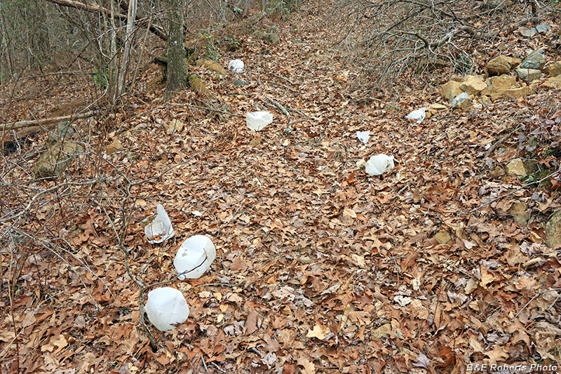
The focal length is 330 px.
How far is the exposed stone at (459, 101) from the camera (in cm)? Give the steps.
Endpoints: (451, 102), (471, 102)
Actual span ≈ 29.9 cm
Span in the image = 471 - 451 = 20 px
Distance = focal length · actual span / span in the image = 330 · 29.9 / 20 = 493.4 cm
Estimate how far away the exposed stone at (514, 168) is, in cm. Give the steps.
Endpoints: (505, 170), (526, 170)
Actual span ≈ 21.0 cm
Span in the image = 526 - 505 = 21 px
Distance = focal length · actual span / span in the image = 330 · 21.0 / 21 = 330.0 cm
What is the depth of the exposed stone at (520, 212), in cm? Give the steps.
Endpoints: (521, 201), (521, 226)
Actual span ≈ 22.3 cm
Span in the image = 226 - 201 = 25 px
Distance = focal length · actual span / span in the image = 330 · 22.3 / 25 = 294.4 cm
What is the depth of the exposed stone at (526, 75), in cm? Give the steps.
Endpoints: (516, 72), (541, 74)
Actual span ≈ 37.8 cm
Span in the image = √((541 - 516)² + (74 - 72)²) = 25 px
Distance = focal length · actual span / span in the image = 330 · 37.8 / 25 = 499.0 cm
